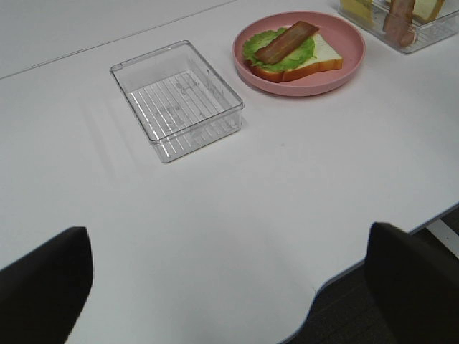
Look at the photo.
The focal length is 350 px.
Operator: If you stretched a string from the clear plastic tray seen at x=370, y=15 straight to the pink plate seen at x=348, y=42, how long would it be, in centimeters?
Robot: 7.4 centimeters.
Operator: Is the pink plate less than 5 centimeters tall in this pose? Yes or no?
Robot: Yes.
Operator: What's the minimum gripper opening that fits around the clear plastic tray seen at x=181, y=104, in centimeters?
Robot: 13.6 centimeters.
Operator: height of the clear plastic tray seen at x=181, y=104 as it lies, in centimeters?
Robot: 4.7 centimeters.
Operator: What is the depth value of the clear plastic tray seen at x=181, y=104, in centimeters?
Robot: 54.6 centimeters.
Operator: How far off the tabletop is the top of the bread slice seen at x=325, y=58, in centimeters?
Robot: 2.7 centimeters.
